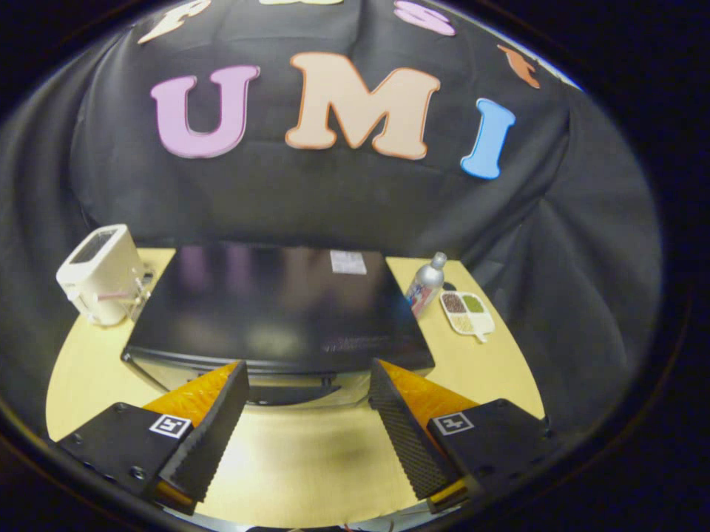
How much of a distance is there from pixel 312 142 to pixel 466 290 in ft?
2.119

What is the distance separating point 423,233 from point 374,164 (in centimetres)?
30.6

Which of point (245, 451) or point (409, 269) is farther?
point (409, 269)

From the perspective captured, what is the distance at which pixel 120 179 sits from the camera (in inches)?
16.71

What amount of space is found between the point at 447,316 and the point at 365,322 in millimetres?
416

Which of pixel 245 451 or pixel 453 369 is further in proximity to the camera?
pixel 453 369

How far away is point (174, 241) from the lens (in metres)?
0.623

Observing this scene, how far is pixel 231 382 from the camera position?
0.099 meters

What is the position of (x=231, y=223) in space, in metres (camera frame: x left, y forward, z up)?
(0.353, 0.630, 0.147)

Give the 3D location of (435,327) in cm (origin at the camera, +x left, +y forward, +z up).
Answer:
(-20.4, 55.8, -16.9)

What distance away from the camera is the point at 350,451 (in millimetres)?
266

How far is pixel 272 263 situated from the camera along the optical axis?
0.314 metres

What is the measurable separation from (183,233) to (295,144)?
0.461m

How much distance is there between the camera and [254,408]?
295mm

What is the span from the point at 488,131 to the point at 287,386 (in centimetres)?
84.0

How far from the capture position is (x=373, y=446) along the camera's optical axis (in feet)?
0.922

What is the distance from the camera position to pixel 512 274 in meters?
0.961

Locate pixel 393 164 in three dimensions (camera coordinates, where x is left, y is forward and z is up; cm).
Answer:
(-11.1, 59.2, 31.0)

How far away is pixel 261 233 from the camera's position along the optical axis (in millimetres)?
671

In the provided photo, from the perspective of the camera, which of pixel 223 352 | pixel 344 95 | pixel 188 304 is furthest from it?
pixel 344 95

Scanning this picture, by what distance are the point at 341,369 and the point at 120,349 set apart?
45.0 cm

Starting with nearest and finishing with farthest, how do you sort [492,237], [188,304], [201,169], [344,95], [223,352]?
[223,352] < [188,304] < [344,95] < [201,169] < [492,237]

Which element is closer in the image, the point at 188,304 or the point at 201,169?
the point at 188,304
